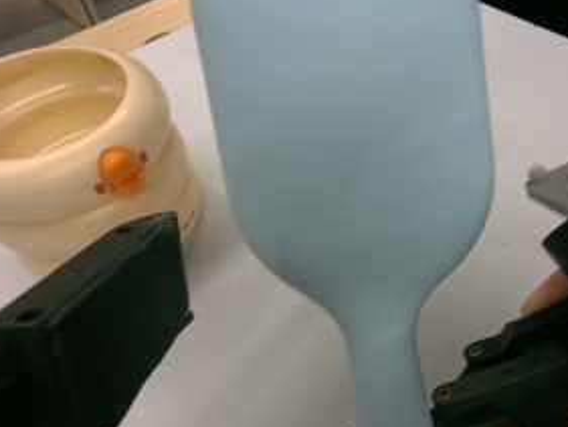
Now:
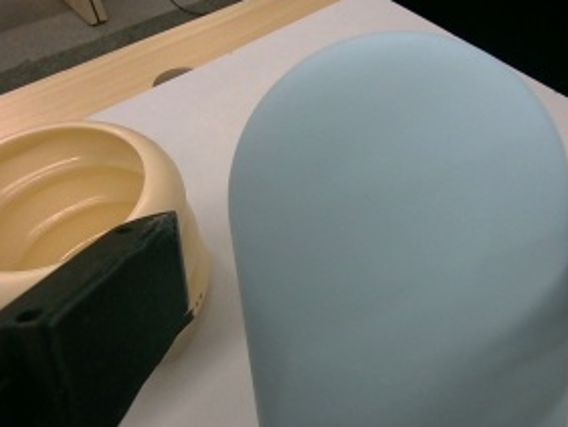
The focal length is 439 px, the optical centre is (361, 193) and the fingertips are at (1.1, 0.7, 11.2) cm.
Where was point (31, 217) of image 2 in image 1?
[30, 144]
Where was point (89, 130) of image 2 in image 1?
[80, 53]
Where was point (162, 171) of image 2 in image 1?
[145, 86]
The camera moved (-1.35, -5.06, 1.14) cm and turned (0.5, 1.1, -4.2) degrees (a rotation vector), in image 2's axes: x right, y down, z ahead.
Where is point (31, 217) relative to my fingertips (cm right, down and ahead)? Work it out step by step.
Match in image 1: (30, 144)
Lens distortion: small
With the camera's turn undone = (30, 144) rotated by (-0.5, -1.1, 4.2) degrees = (21, 122)
Shift in y = 122 - 217 = -95 px
Pixels from centre = 122 - 193 = -71 px
Depth = (focal length * move down - pixels from centre * move ahead) / shift = (439 * (-5.06) - (-71) * 1.14) / (-95) = (-2221.34 - (-80.94)) / (-95) = -2140.4 / (-95) = 22.5 cm
Right of the camera ~ -17.1 cm
Down from the camera ~ 1.2 cm
From the fingertips = (right, down, depth) - fingertips = (-17.1, 1.2, 22.5) - (1.1, 0.7, 11.2) = (-18.2, 0.5, 11.3) cm
If I closed now, would that point be between the fingertips? no
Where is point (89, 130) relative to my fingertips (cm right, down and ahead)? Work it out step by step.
Match in image 1: (80, 53)
Lens distortion: small
With the camera's turn undone = (80, 53) rotated by (-0.5, -1.1, 4.2) degrees = (80, 35)
Shift in y = 35 - 130 = -95 px
Pixels from centre = 35 - 193 = -158 px
Depth = (focal length * move down - pixels from centre * move ahead) / shift = (439 * (-5.06) - (-158) * 1.14) / (-95) = (-2221.34 - (-180.12)) / (-95) = -2041.22 / (-95) = 21.5 cm
Right of the camera ~ -13.5 cm
Down from the camera ~ -3.1 cm
From the fingertips = (right, down, depth) - fingertips = (-13.5, -3.1, 21.5) - (1.1, 0.7, 11.2) = (-14.6, -3.8, 10.3) cm
If I closed now, would that point be between the fingertips? no
